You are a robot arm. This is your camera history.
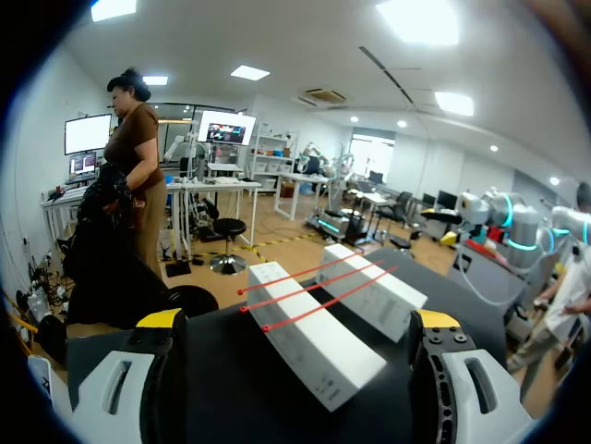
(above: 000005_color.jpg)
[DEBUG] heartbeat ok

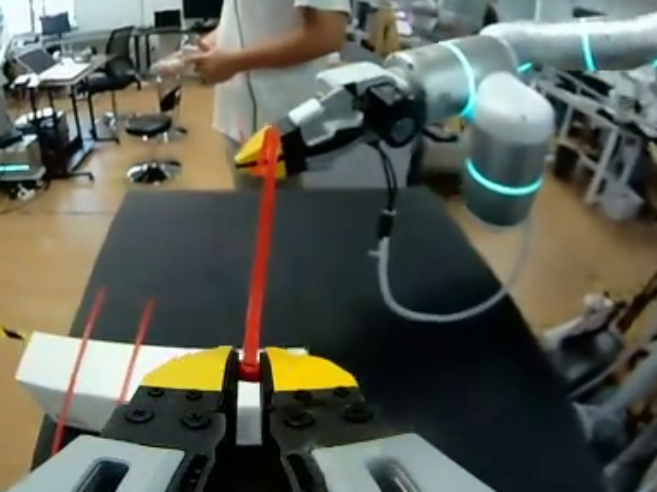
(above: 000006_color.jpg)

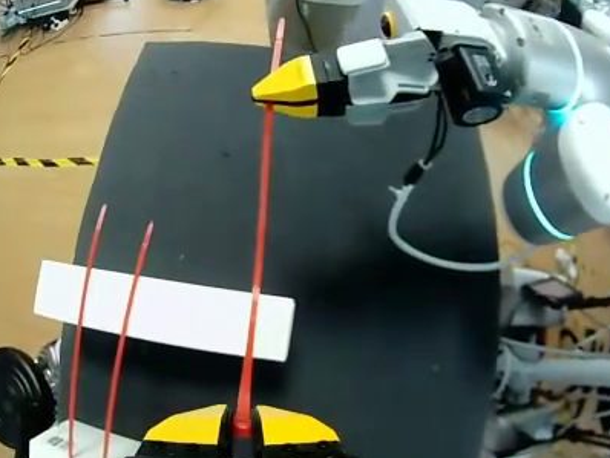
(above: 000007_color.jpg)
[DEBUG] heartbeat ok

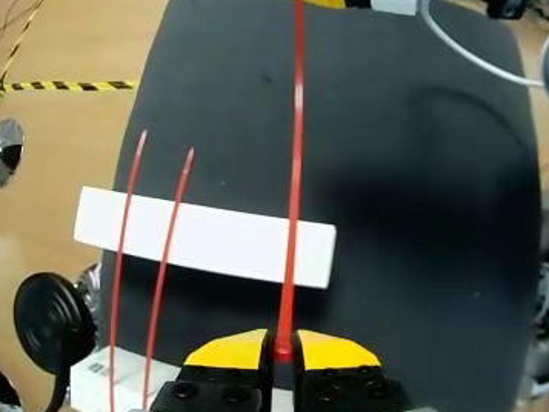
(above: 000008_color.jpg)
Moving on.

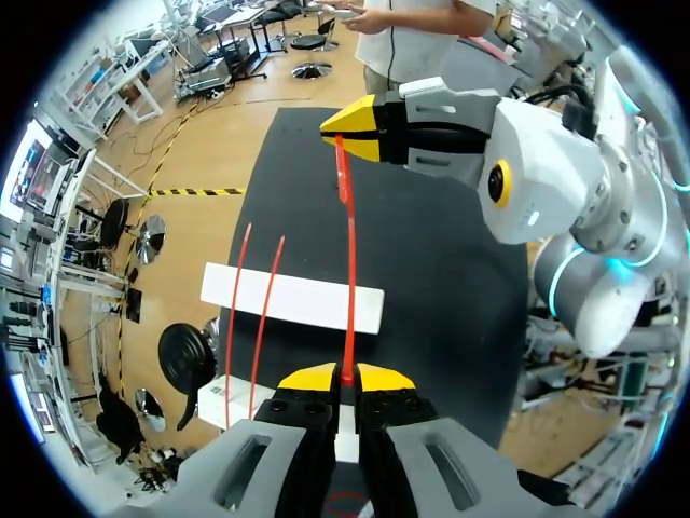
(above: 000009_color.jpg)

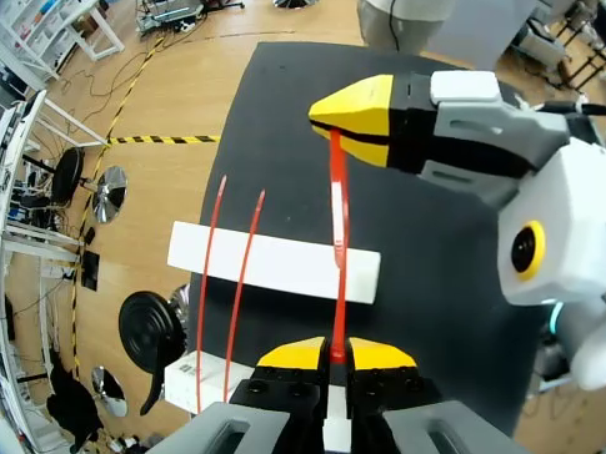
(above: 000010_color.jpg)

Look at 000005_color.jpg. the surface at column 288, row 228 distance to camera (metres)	2.98
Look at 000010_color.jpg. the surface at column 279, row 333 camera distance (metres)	0.41
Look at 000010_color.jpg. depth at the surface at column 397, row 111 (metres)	0.10
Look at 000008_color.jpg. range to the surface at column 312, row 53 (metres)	0.46
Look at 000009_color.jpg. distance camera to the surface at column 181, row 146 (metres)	1.36
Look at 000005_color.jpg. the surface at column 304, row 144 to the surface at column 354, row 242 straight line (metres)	3.45
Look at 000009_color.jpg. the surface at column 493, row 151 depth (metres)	0.11
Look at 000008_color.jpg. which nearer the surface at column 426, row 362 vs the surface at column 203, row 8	surface at column 426, row 362
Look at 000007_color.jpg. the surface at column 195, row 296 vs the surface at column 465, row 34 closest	surface at column 465, row 34
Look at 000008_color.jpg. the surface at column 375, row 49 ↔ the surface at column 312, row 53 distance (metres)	0.10
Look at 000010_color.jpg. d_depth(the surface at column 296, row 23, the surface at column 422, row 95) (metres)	1.41
